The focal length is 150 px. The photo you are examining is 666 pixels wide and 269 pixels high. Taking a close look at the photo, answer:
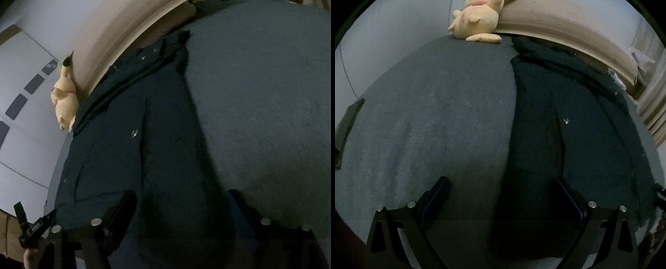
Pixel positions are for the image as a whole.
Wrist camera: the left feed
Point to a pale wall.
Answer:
(30,53)

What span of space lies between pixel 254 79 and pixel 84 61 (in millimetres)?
820

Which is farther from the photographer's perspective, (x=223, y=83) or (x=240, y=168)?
(x=223, y=83)

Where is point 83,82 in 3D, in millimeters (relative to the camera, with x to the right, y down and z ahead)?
(-486, -321, 748)

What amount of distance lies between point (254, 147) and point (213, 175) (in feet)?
0.16

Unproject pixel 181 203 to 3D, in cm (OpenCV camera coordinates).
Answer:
(1.2, 5.6, 11.4)

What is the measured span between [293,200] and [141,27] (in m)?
0.73

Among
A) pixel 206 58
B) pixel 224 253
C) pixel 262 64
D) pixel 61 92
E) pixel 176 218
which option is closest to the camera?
pixel 224 253

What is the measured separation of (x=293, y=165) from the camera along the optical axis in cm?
8.7

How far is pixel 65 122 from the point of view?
657mm

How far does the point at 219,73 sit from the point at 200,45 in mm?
157

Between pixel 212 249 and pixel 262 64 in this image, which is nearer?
pixel 212 249

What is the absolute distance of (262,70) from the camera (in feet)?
0.51

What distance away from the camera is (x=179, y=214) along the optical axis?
0.11 m

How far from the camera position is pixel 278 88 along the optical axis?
0.13 m

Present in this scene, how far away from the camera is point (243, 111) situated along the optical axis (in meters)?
0.15

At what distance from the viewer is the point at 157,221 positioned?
0.373 ft

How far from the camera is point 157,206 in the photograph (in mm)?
123
